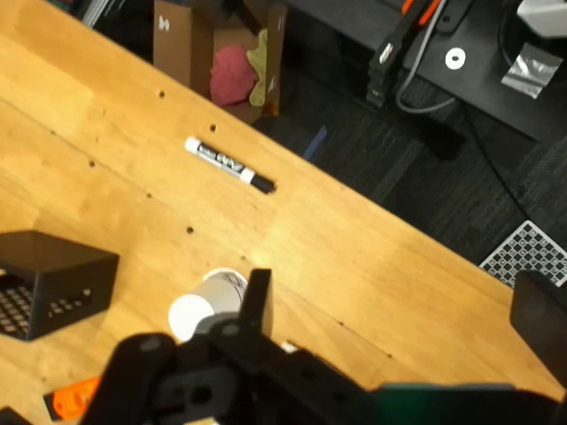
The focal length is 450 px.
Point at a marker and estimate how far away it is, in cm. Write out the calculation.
Position in the image: (197, 147)
Edge pixels: (185, 141), (274, 190)
Span in the image = √((274 − 185)² + (190 − 141)²) = 102 px
Physical span ≈ 12.6 cm
Depth = focal length × physical span ÷ span in the image = 450 × 12.6 ÷ 102 = 55.6 cm
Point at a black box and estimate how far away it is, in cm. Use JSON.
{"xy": [52, 288], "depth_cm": 46.3}
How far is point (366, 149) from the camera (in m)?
1.511
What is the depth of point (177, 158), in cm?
56.0
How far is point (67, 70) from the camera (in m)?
0.580
